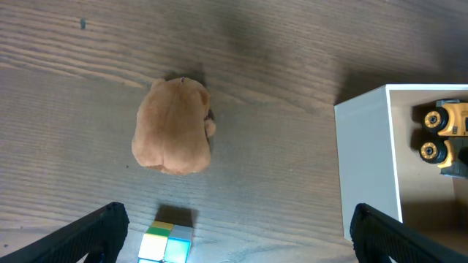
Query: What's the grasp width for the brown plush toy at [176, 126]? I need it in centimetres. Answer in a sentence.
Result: For the brown plush toy at [176, 126], the width is 9.2 cm.
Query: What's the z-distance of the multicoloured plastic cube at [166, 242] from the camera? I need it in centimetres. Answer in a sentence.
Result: From where the picture was taken, the multicoloured plastic cube at [166, 242] is about 25.4 cm away.
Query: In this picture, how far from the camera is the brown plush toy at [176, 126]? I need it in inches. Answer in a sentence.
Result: The brown plush toy at [176, 126] sits 9.2 in from the camera.
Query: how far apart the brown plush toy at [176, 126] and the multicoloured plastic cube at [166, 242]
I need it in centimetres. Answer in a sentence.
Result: The brown plush toy at [176, 126] and the multicoloured plastic cube at [166, 242] sit about 12.6 cm from each other.
